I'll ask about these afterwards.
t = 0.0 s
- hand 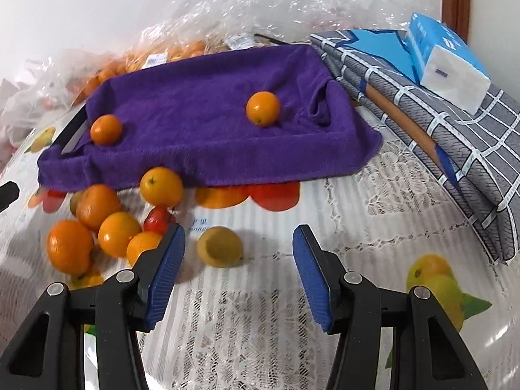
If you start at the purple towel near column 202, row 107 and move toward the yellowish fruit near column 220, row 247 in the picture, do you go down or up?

down

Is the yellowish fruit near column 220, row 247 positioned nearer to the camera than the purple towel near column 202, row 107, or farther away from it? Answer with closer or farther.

closer

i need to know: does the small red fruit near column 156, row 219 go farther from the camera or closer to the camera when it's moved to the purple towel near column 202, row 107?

farther

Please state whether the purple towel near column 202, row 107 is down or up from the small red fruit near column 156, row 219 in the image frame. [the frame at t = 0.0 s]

up

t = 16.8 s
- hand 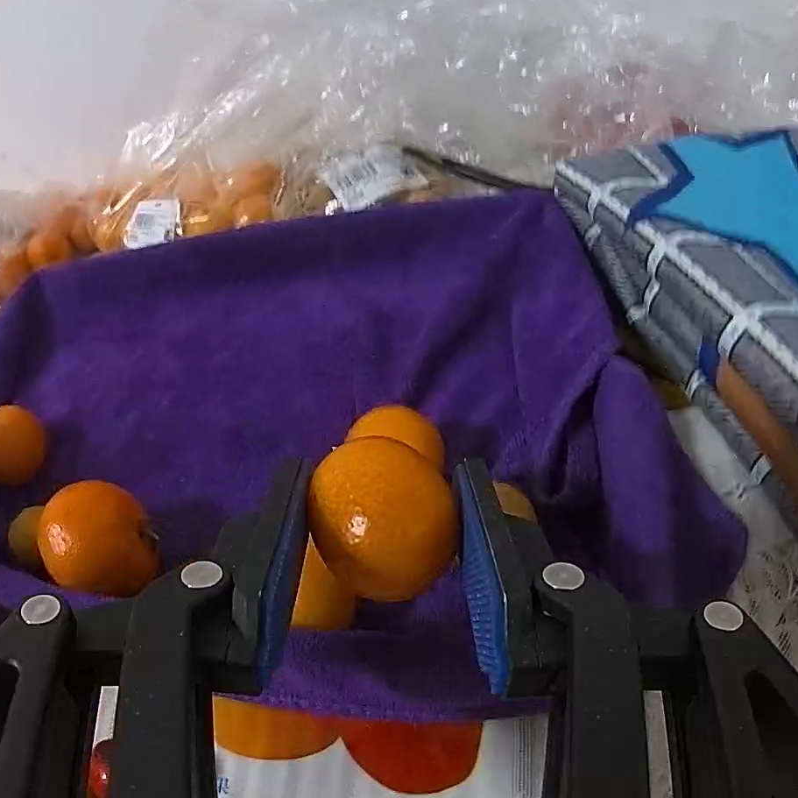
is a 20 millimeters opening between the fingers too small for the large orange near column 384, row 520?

yes

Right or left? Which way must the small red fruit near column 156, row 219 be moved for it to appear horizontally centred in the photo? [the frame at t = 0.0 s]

right

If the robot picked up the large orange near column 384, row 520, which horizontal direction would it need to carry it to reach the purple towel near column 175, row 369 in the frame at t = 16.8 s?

left

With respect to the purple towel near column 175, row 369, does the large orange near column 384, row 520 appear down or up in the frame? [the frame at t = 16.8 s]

down

